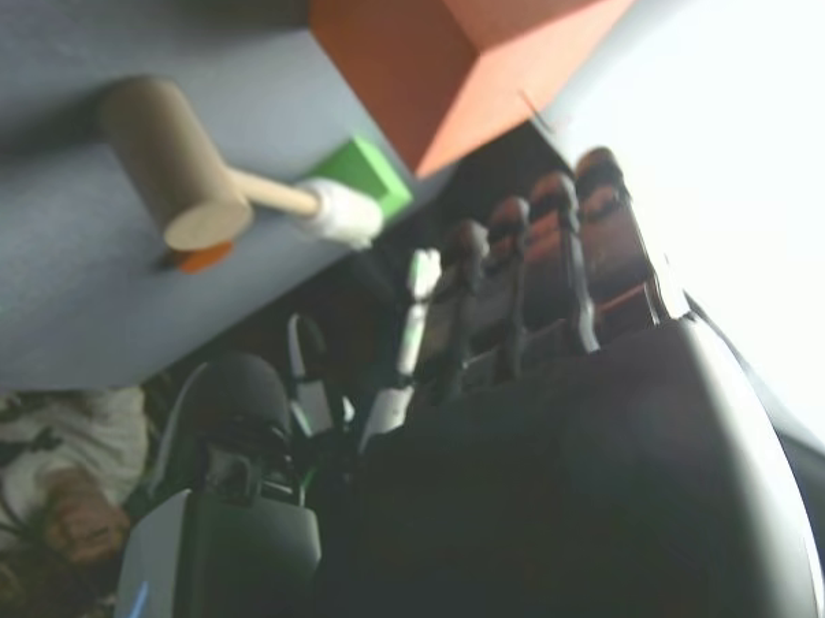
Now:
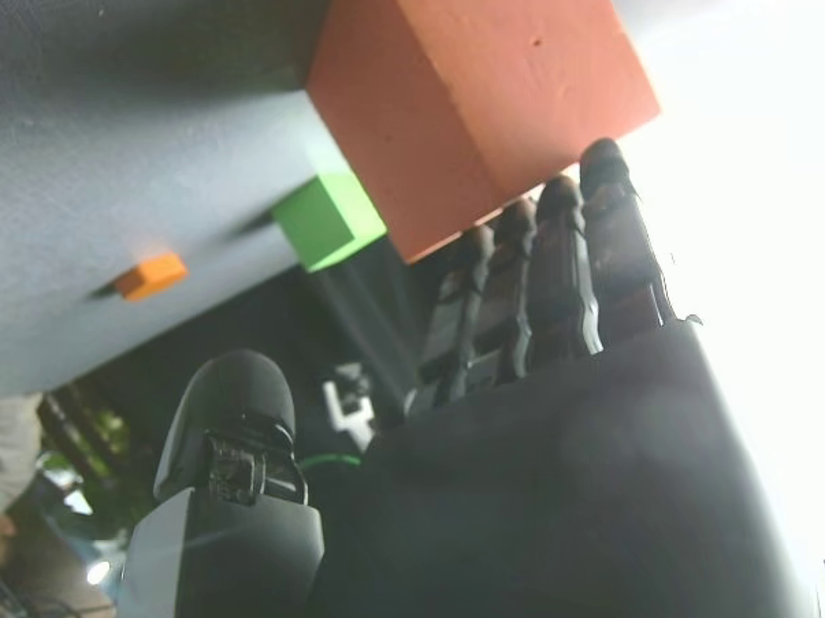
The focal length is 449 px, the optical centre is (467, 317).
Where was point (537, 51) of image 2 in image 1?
out of view
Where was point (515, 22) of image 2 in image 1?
out of view
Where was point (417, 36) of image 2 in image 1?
out of view
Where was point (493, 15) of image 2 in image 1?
out of view
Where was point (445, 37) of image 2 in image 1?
out of view
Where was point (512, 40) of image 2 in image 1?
out of view
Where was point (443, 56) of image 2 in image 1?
out of view
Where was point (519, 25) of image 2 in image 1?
out of view
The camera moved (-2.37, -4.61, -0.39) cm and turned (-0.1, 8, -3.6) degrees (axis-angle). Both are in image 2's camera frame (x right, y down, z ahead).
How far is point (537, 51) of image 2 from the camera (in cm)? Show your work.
Match in image 1: out of view, so can't triangulate
Depth ≈ 17.8 cm
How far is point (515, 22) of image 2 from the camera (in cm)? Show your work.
Match in image 1: out of view, so can't triangulate
Depth ≈ 17.5 cm
